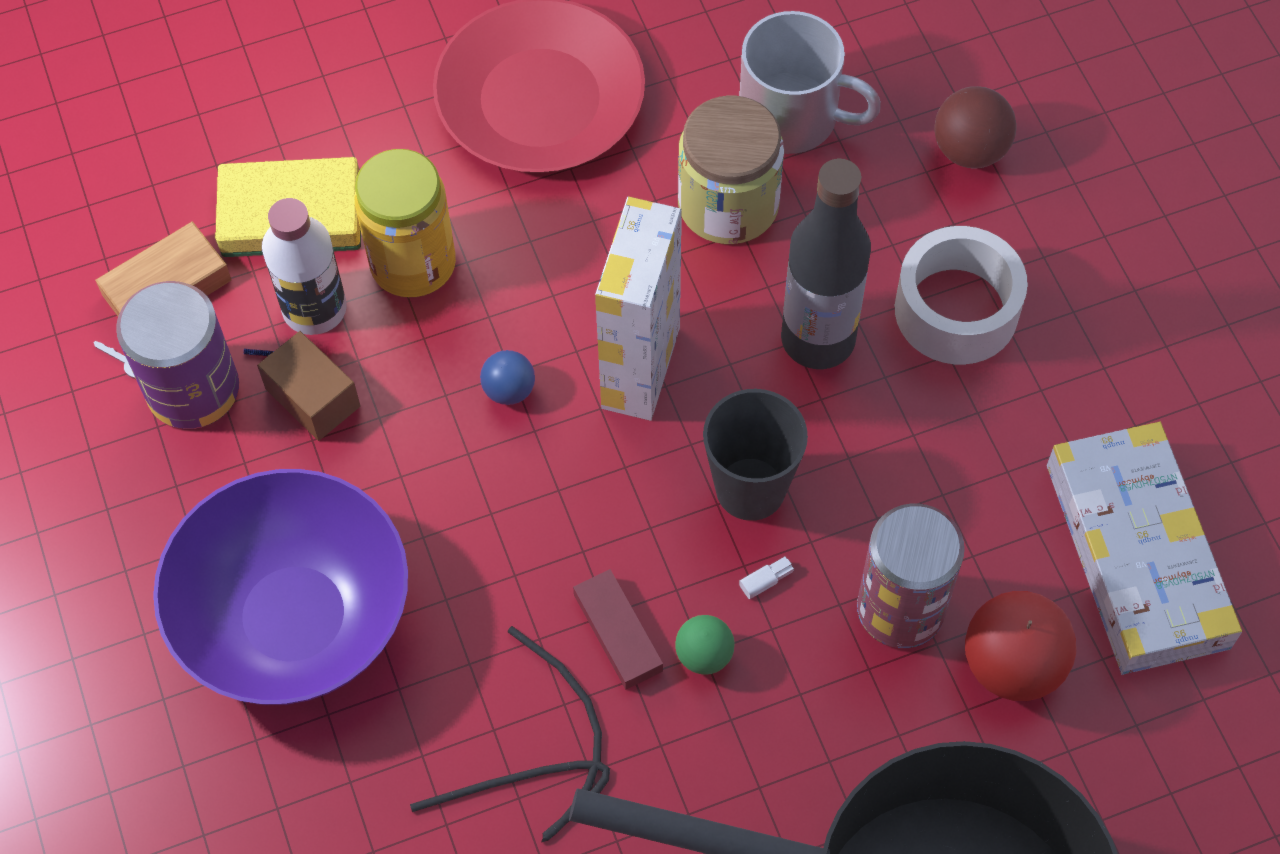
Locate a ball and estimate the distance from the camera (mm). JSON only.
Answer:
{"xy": [975, 127], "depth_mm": 1743}

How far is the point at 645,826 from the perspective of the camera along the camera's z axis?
4.623 feet

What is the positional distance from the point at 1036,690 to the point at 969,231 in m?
0.384

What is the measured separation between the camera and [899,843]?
1.536m

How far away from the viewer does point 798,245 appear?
1.590 metres

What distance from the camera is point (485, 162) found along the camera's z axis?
1.804m

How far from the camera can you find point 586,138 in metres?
1.804

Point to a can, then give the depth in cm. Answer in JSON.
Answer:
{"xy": [178, 354], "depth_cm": 159.9}

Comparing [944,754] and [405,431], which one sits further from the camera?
[405,431]

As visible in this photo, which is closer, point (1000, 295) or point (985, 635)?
point (985, 635)

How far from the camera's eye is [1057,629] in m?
1.539

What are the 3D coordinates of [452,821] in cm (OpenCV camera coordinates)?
(-13.5, 28.3, 155.0)

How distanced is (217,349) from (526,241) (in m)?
0.281

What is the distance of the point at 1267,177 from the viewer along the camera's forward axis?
5.874 ft

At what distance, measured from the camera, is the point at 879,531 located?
1516mm

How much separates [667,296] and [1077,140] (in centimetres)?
42.3

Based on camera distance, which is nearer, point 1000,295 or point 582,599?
point 582,599

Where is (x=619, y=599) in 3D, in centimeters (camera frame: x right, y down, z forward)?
(-1.5, 12.8, 160.8)

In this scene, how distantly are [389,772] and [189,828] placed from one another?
14.7 centimetres
